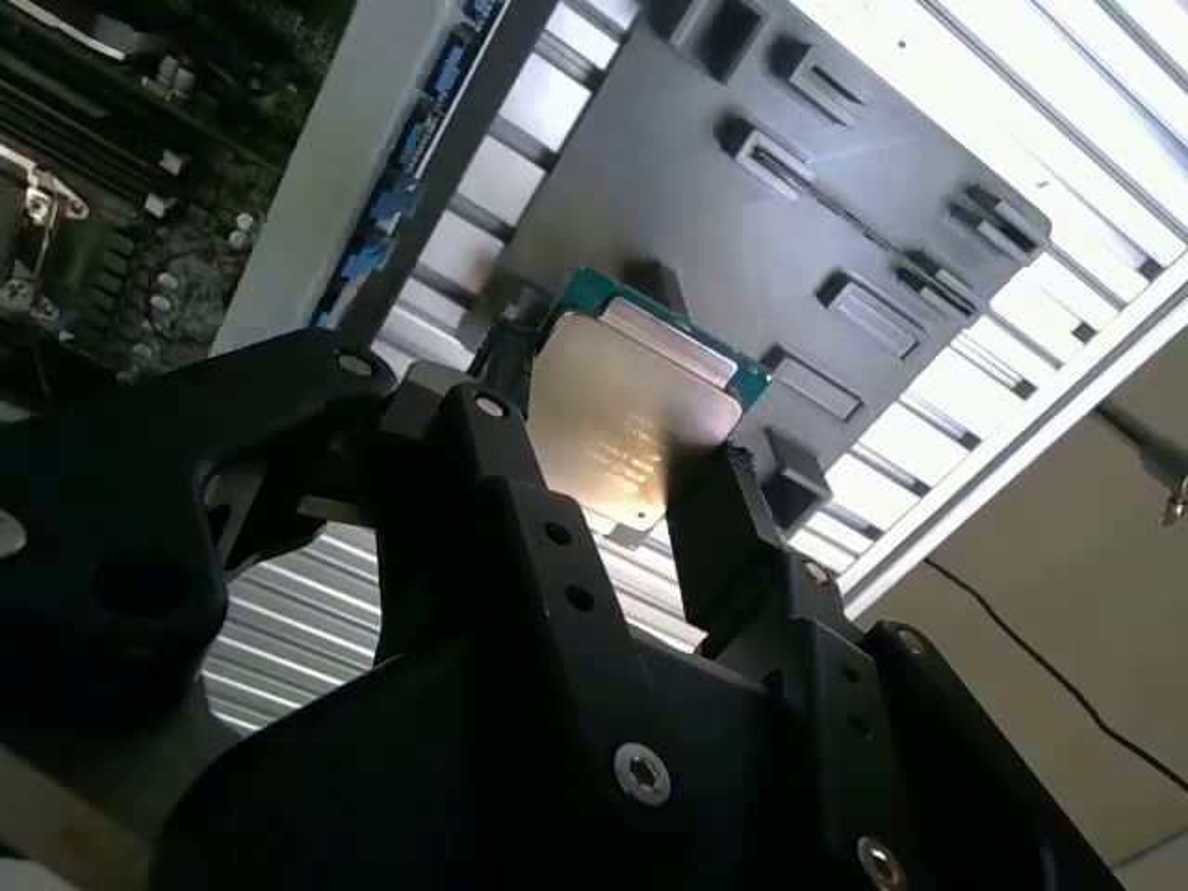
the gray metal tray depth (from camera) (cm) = 35.5
